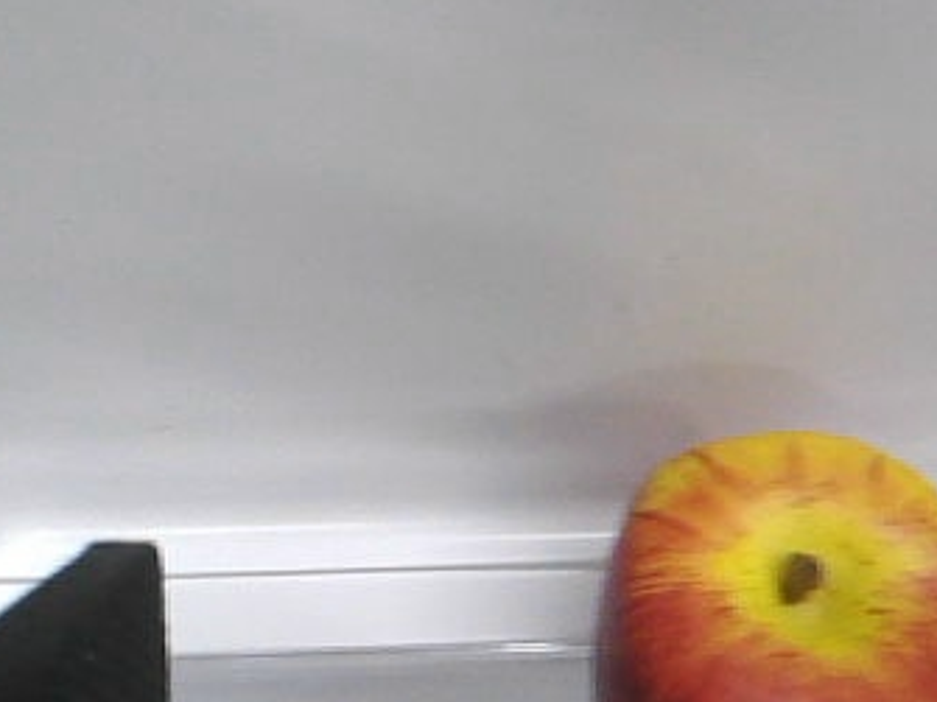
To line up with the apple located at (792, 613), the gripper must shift right.
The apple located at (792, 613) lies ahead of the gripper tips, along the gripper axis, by 85 millimetres.
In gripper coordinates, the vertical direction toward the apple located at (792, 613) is down.
